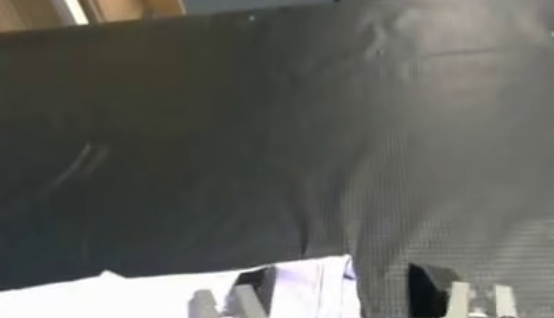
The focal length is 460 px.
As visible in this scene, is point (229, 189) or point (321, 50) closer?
point (229, 189)

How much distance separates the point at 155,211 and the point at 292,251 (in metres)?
0.102

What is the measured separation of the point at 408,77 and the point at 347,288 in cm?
18.8

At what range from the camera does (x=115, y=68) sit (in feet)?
1.526

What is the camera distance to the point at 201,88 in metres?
0.400

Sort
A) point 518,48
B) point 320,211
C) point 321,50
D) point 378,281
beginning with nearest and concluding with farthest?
1. point 378,281
2. point 320,211
3. point 518,48
4. point 321,50

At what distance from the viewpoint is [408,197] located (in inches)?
10.27

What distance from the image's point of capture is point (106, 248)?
28.7cm

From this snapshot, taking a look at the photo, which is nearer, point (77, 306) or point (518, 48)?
point (77, 306)

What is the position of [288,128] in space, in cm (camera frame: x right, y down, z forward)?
(0.9, -2.2, 33.4)

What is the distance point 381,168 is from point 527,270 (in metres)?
0.105

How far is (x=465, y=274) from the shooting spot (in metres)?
0.216

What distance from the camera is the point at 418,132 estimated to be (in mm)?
300

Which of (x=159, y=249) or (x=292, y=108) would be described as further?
(x=292, y=108)

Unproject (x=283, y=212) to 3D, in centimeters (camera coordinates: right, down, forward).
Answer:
(0.4, 3.3, 27.5)

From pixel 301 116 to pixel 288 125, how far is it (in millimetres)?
13

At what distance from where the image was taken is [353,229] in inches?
10.00

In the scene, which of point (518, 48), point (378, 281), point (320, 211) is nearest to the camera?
point (378, 281)

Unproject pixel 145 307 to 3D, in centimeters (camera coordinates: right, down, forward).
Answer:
(-6.9, 7.8, 24.4)

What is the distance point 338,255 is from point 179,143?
16.3 centimetres

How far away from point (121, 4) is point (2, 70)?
188.0 cm

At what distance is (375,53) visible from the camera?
0.384m

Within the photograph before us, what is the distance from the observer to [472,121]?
29.6cm
